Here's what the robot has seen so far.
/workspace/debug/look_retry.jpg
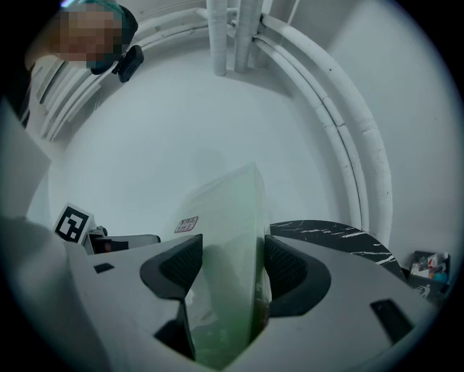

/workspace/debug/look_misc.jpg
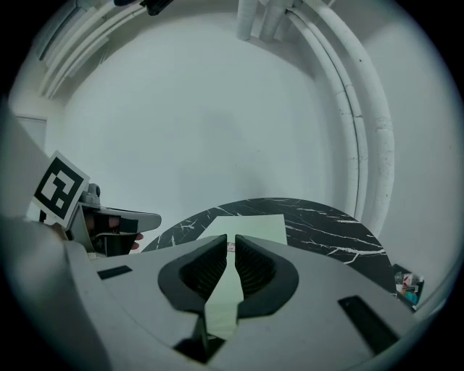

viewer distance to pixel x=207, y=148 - 61.3 centimeters
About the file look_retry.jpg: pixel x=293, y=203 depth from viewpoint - 66.8 centimeters
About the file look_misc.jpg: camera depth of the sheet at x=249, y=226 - 30.4 centimeters
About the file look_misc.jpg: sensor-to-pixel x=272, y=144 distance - 62.8 centimeters
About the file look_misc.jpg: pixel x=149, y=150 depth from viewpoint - 58.5 centimeters
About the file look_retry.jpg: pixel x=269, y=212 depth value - 66.0 centimeters
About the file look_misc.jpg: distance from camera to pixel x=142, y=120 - 54.4 centimeters
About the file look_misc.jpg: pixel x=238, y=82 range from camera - 54.5 centimeters
